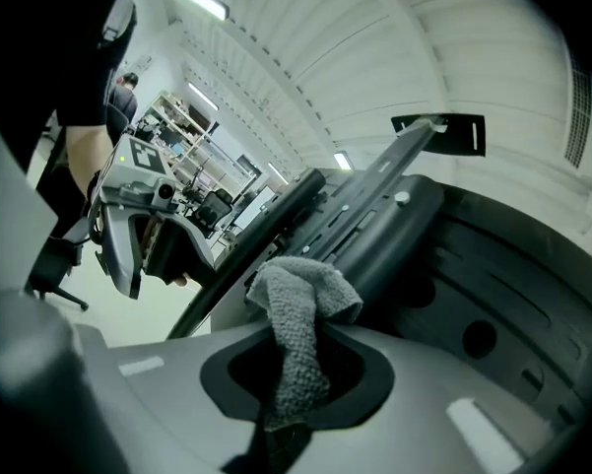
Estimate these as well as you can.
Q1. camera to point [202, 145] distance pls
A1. 383.6 centimetres.

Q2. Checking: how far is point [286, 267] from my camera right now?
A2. 10.3 centimetres.

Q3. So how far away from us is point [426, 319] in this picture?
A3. 8.7 centimetres.

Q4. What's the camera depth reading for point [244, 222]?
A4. 264.7 centimetres.

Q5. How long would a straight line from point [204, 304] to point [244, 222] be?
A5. 251.3 centimetres.

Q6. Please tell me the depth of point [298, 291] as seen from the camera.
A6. 9.3 centimetres.

